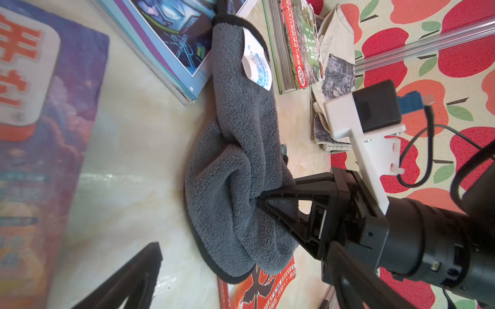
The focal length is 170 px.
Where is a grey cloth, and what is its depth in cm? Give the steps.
Pixel: (236, 168)
Edges: (233, 25), (243, 277)
Apparent span = √((243 − 233)² + (277 − 25)²) = 252 px
Real span ≈ 23.2 cm
Depth = focal length × real span ÷ apparent span = 170 × 23.2 ÷ 252 = 15.7 cm
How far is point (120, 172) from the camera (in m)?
0.115
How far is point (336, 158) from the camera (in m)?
0.696
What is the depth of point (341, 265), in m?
0.082
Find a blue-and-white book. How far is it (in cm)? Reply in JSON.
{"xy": [164, 28], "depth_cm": 14.0}
